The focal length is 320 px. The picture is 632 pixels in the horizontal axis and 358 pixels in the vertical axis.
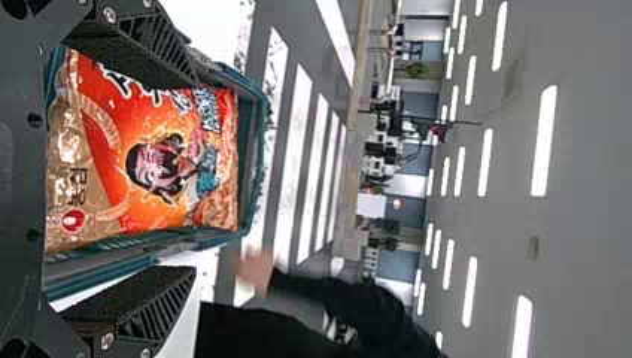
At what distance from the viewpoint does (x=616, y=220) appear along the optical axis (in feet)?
7.798

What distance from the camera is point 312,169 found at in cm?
429.5

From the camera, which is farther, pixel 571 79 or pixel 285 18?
pixel 571 79

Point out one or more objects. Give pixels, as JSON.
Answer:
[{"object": "crate", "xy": [257, 142]}]

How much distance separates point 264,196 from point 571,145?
299.1 cm

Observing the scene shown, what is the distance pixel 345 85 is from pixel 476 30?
4.946m

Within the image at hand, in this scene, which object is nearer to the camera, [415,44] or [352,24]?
[352,24]

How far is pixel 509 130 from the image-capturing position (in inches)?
196.59

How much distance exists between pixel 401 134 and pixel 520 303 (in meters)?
7.225

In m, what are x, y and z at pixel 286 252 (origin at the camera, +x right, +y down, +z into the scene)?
(-0.332, 0.857, 3.676)

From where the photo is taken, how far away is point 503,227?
15.471ft

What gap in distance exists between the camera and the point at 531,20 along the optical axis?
466.9 centimetres

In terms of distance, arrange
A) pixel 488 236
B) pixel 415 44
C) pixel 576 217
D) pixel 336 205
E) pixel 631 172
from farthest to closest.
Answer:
pixel 415 44, pixel 336 205, pixel 488 236, pixel 576 217, pixel 631 172

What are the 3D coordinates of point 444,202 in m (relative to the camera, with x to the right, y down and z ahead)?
(3.953, 0.758, 9.910)

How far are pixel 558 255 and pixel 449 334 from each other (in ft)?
15.771

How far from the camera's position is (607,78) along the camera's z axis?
2.721m

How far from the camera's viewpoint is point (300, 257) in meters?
4.275

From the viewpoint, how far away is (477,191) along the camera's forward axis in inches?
252.86
